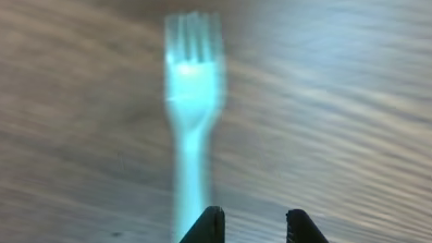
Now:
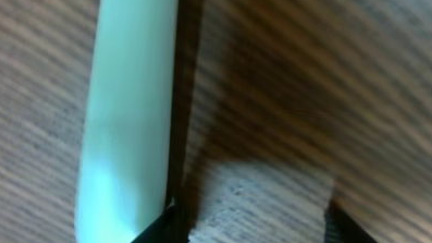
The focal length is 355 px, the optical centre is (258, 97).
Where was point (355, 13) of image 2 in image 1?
[291, 176]
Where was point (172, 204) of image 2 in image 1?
on the gripper
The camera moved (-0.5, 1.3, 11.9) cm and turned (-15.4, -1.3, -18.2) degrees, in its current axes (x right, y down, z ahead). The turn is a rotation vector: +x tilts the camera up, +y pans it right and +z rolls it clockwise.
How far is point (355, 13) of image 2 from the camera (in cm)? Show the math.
Same point in image 1: (291, 176)
Lens distortion: small
Corrected for the turn = (291, 176) rotated by (15.4, 1.3, 18.2) degrees = (287, 88)
Disparity in y = 88 - 13 = 75 px
Pixels from centre = 88 - 97 = -9 px
Depth = (focal length * move down - pixels from centre * move ahead) / disparity = (355 * 1.3 - (-9) * 11.9) / 75 = (461.5 - (-107.1)) / 75 = 568.6 / 75 = 7.6 cm
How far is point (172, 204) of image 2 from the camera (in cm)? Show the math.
Same point in image 1: it moves with the camera, so can't triangulate
Depth by eye: about 9.4 cm
